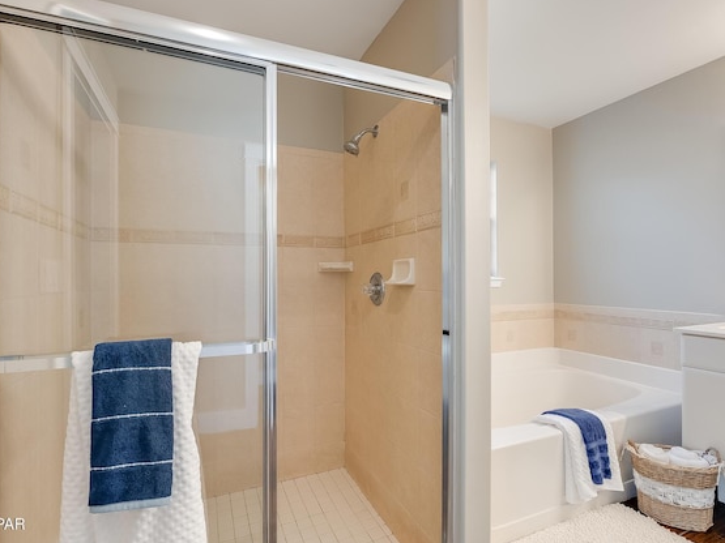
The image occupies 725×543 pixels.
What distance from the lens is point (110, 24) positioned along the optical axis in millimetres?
873

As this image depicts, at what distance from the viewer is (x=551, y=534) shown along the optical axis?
5.58 ft

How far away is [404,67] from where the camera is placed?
1634 mm

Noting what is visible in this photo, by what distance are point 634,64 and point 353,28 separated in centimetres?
169

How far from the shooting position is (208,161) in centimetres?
113

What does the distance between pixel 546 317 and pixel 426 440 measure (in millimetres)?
2063

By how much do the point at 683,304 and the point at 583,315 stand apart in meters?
0.64

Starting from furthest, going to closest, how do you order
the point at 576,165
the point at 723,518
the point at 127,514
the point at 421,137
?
the point at 576,165, the point at 723,518, the point at 421,137, the point at 127,514

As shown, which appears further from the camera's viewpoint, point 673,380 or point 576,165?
point 576,165

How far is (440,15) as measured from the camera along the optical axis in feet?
4.46

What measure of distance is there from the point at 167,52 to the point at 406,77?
0.74m

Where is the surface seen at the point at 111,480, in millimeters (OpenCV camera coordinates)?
(-570, 475, 796)

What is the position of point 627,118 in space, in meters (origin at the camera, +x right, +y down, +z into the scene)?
(1.85, -1.08, 2.59)

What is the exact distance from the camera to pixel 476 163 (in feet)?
4.17

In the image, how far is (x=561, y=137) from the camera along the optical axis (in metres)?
3.03

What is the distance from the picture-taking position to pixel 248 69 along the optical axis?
1064 millimetres

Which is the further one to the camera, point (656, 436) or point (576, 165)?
point (576, 165)

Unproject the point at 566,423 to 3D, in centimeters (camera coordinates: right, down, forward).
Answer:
(98, 74, 179)

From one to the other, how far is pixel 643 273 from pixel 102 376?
3.03 metres

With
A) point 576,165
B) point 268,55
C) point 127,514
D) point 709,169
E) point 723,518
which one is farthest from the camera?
point 576,165

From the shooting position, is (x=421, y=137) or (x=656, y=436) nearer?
(x=421, y=137)

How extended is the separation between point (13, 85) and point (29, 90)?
70 mm

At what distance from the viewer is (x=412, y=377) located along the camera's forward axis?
1.57 m
